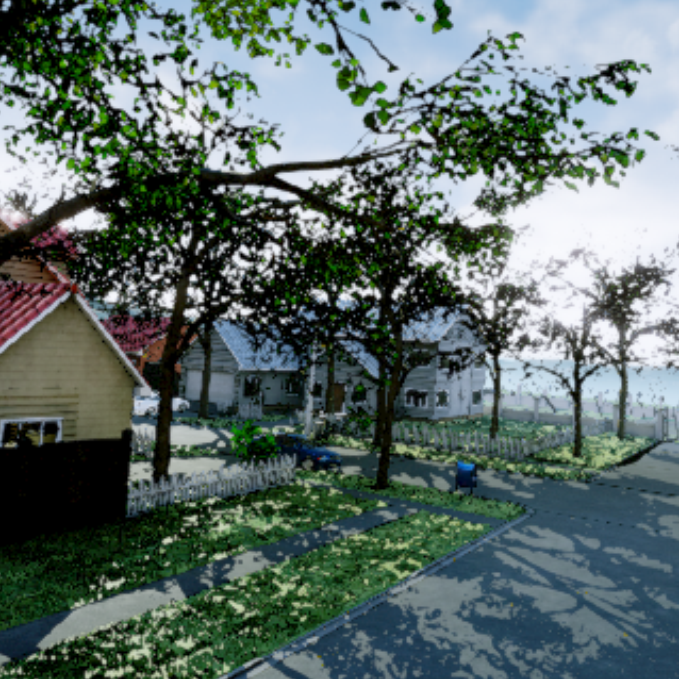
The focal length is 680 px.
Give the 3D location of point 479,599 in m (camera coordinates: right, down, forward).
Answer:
(3.29, 5.89, 15.60)

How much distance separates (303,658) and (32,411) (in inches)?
521

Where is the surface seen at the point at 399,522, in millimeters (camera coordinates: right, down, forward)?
(2011, 5767, 21832)

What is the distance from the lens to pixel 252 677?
11.7m

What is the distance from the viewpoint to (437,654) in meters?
12.7

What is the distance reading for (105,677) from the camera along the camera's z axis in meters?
11.4

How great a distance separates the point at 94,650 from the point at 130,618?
57.8 inches

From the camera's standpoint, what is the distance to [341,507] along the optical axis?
2294 centimetres

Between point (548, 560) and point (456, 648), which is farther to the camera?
point (548, 560)

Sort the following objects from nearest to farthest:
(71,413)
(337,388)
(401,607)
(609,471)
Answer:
(401,607)
(71,413)
(609,471)
(337,388)

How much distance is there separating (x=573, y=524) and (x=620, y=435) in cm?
2958

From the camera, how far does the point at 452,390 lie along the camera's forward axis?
53.7 m

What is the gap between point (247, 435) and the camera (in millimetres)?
25364

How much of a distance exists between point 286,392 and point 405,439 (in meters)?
16.7

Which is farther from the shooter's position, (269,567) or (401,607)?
(269,567)

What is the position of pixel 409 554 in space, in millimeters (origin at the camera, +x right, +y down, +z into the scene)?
(2005, 5784, 18643)

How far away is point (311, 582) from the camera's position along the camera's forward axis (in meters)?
15.9

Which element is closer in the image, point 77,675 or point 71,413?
point 77,675

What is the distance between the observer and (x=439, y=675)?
11.8 m

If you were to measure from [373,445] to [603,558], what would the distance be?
2051 cm

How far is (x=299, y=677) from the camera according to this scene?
1167cm

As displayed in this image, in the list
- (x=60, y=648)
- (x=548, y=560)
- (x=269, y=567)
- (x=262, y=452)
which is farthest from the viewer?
(x=262, y=452)

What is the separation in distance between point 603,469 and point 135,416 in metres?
30.3
